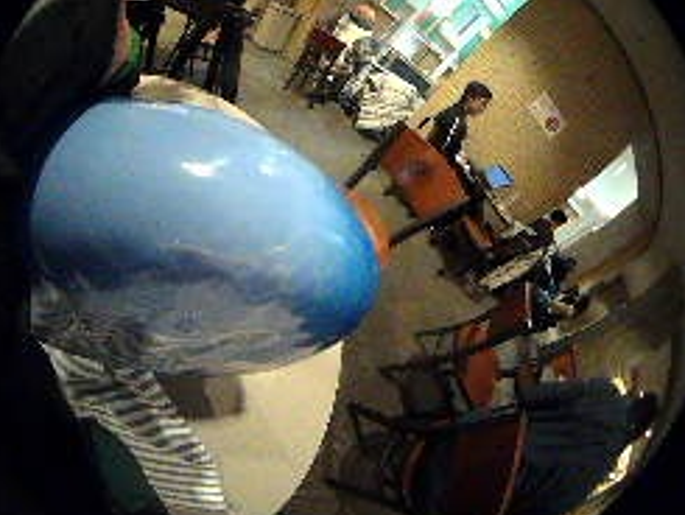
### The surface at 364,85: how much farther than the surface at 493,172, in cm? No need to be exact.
approx. 52 cm

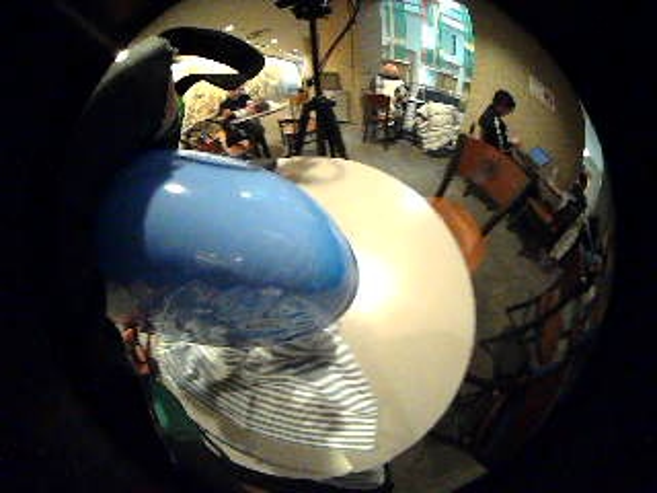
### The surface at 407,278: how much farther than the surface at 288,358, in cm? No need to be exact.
approx. 10 cm

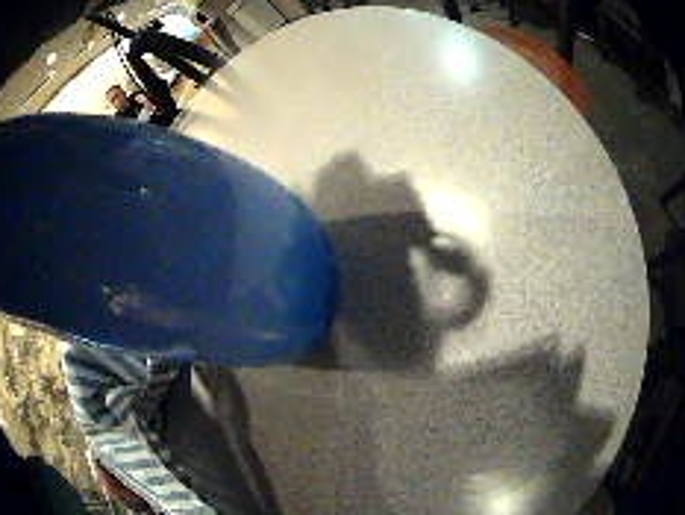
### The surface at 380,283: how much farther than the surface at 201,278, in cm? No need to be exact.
approx. 4 cm

